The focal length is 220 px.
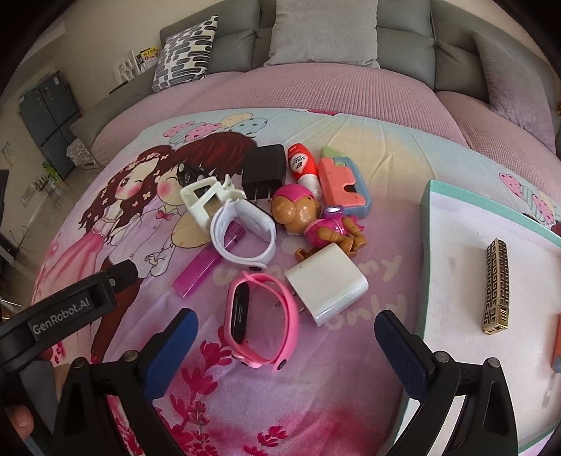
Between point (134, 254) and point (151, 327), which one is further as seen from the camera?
point (134, 254)

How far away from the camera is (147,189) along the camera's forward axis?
0.249 meters

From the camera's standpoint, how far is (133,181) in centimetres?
26.5

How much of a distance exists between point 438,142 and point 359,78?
1.104ft

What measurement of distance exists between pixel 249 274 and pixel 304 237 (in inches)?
2.37

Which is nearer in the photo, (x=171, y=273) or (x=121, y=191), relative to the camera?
(x=171, y=273)

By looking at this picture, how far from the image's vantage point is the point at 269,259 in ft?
0.536

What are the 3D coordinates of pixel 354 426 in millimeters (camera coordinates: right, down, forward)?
(46, 116, 98)

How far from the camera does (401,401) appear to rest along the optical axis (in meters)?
0.088

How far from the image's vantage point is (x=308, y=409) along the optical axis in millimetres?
110

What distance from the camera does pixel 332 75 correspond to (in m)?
0.427

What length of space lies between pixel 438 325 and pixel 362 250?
0.284 ft

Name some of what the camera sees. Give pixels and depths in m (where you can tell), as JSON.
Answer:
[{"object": "white watch band", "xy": [245, 230]}, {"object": "black charger", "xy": [263, 172], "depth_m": 0.192}, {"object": "white charger", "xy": [328, 284], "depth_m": 0.132}, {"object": "white clip", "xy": [205, 200], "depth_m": 0.157}, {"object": "red-and-white bottle", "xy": [304, 167], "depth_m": 0.198}, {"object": "orange toy", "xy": [345, 184], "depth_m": 0.180}]

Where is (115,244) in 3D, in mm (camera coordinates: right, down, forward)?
(-209, -4, 208)

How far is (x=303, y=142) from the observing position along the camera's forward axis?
0.810 ft

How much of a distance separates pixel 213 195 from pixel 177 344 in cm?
12.3

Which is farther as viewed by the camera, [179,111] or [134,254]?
[179,111]

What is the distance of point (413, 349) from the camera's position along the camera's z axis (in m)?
0.068
